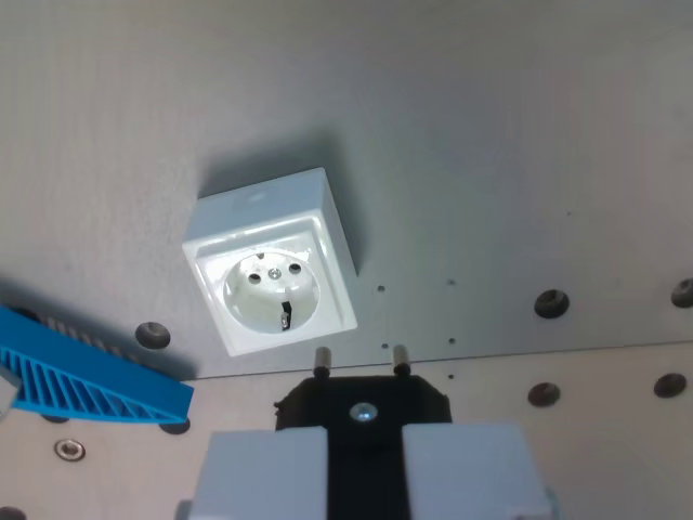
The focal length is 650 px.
**Question:** Please verify whether the lens is less than 8 inches from the spot at pixel (x=413, y=329). Yes or no?
**Answer:** no

**Question:** Please verify whether the lens is less than 16 inches from the spot at pixel (x=443, y=18). Yes or no?
**Answer:** yes

**Question:** Please verify whether the lens is less than 20 inches from the spot at pixel (x=563, y=221). Yes or no?
**Answer:** yes

**Question:** Please verify whether the lens is less than 20 inches from the spot at pixel (x=205, y=385). Yes or no?
**Answer:** yes

**Question:** Please verify whether the lens is less than 7 inches from the spot at pixel (x=510, y=353). Yes or no?
**Answer:** no

**Question:** Please verify whether the lens is less than 20 inches from the spot at pixel (x=184, y=242). Yes or no?
**Answer:** yes

**Question:** What is the direct line distance between the spot at pixel (x=510, y=353) and the spot at pixel (x=353, y=156)? Give it in inches. Answer in a sentence.
**Answer:** The direct distance between the spot at pixel (x=510, y=353) and the spot at pixel (x=353, y=156) works out to 5.6 inches.

